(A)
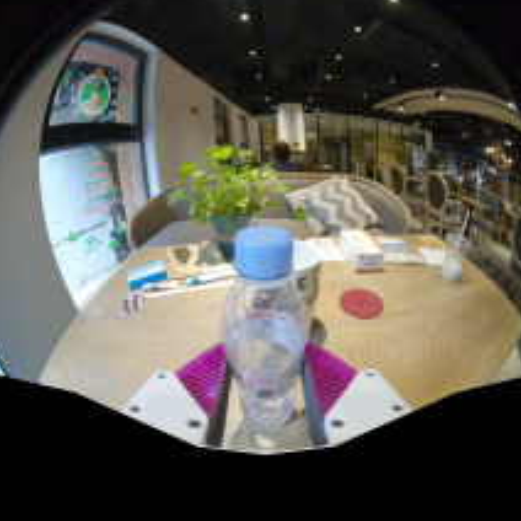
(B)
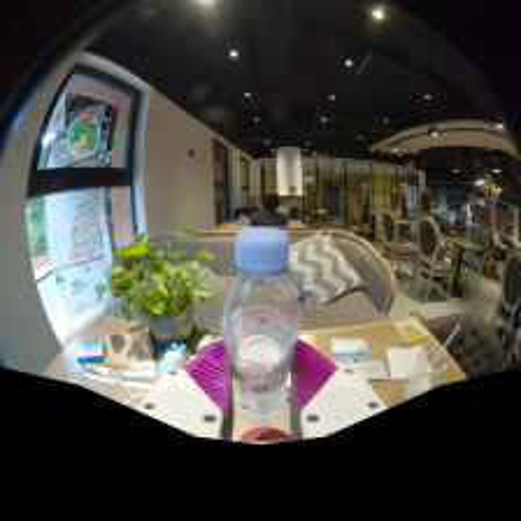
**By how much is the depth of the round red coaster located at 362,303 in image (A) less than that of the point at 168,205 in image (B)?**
164.4 cm

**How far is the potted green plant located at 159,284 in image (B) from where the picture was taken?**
39.5 cm

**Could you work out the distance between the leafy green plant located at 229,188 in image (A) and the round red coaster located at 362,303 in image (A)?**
40.5 cm

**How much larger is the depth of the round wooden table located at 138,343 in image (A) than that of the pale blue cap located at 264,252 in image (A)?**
22.3 cm

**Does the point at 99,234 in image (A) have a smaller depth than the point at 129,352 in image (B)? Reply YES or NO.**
NO

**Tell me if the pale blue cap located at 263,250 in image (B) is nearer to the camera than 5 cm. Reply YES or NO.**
NO

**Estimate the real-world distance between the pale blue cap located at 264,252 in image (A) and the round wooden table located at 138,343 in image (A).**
34.3 cm

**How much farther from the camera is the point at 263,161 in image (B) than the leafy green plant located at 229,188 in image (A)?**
529.0 cm

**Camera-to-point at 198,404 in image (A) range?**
7.3 cm

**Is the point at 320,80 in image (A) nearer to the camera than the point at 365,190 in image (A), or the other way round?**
the point at 365,190 in image (A)

